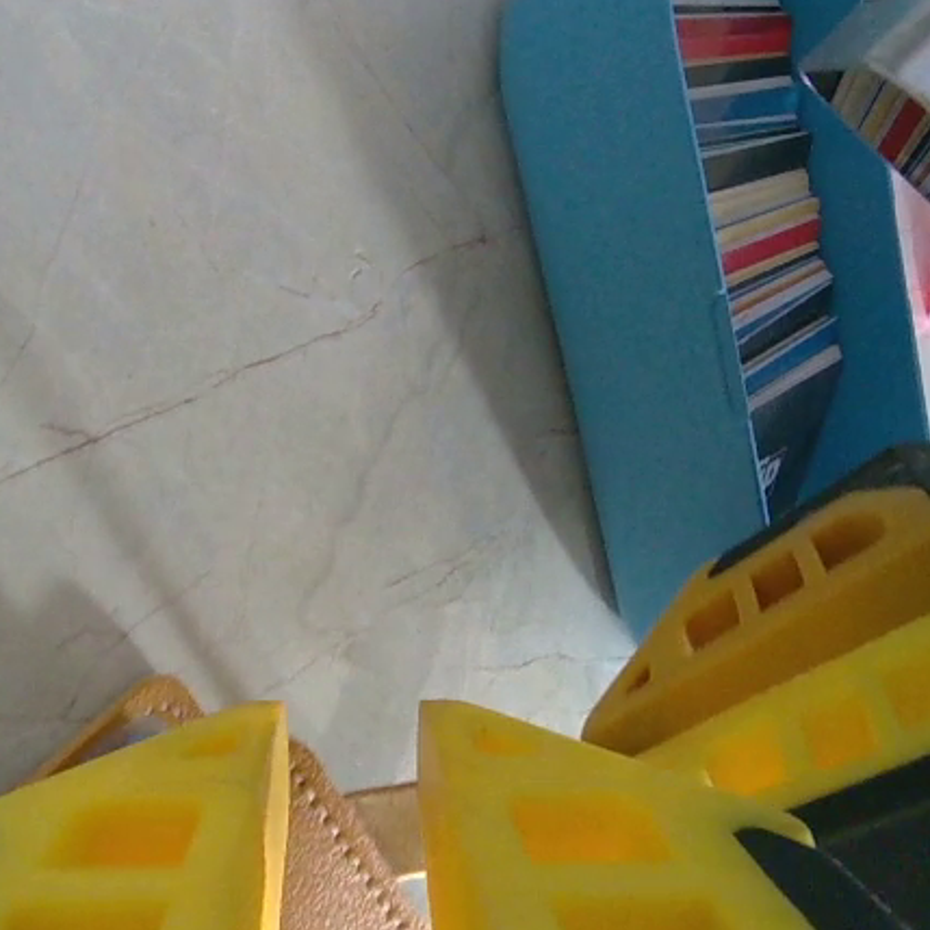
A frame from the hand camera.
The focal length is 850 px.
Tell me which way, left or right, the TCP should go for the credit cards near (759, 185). That's right.
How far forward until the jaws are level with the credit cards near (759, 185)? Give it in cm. Something like 14.1 cm.
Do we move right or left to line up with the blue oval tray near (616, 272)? Right, judging by the image.
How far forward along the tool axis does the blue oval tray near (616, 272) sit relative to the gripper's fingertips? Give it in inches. Roughly 3.9 in.
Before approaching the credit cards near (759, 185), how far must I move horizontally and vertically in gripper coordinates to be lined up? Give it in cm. Aligning the claw with the credit cards near (759, 185) in the gripper's own frame takes 10.0 cm to the right and 3.5 cm up.
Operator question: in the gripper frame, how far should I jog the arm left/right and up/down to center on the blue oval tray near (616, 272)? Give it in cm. Move 5.4 cm to the right and 2.5 cm up.
